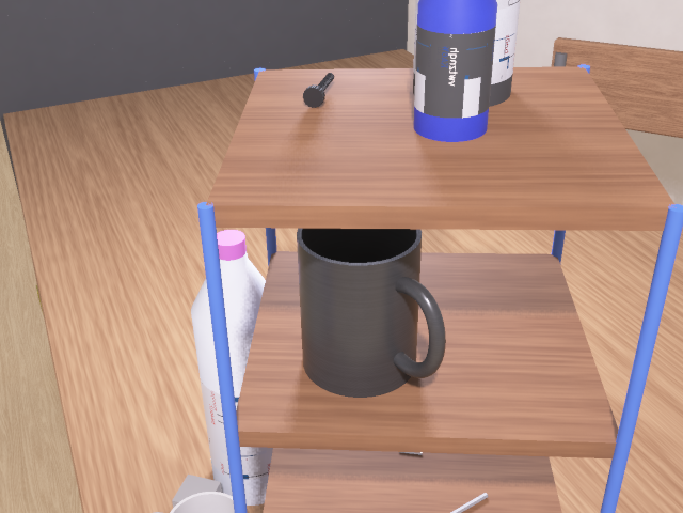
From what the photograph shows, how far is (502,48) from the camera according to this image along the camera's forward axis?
1.679 ft

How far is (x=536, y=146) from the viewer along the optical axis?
1.551 ft

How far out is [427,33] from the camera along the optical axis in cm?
45.6

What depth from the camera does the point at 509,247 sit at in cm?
132.8

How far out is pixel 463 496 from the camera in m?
0.66

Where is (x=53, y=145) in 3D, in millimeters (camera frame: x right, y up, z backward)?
(-624, 240, -1720)

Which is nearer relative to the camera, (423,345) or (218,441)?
(423,345)

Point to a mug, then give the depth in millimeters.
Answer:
(364, 310), 490 millimeters

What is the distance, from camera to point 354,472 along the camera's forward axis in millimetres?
682

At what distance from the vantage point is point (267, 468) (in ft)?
2.79

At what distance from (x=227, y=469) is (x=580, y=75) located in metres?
0.53

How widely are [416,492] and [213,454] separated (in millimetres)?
276

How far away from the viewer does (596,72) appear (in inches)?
75.07

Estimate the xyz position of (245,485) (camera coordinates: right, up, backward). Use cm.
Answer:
(-10.2, -24.5, -85.5)

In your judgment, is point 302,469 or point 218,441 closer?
point 302,469

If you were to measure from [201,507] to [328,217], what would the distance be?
460 mm

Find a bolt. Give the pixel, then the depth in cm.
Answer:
[317, 92], 52.7 cm

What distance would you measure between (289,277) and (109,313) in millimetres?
615

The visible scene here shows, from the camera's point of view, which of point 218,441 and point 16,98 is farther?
point 16,98
